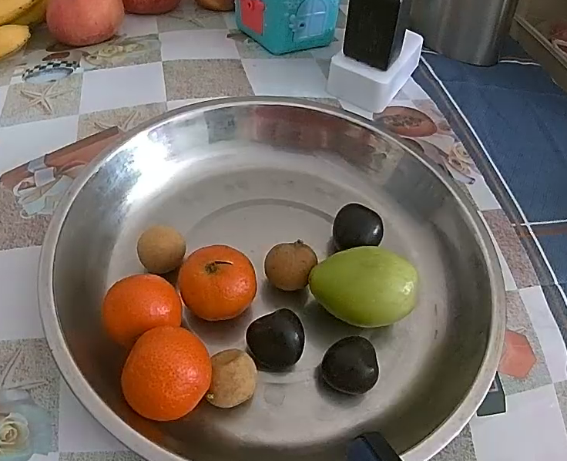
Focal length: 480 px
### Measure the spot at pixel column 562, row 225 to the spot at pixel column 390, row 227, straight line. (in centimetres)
15.4

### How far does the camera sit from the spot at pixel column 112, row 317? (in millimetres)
199

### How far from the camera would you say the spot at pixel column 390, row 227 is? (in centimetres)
28.5

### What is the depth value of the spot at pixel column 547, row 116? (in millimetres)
415

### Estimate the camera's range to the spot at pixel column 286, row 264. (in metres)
0.234

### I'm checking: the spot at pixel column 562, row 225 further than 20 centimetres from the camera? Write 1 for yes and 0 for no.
1

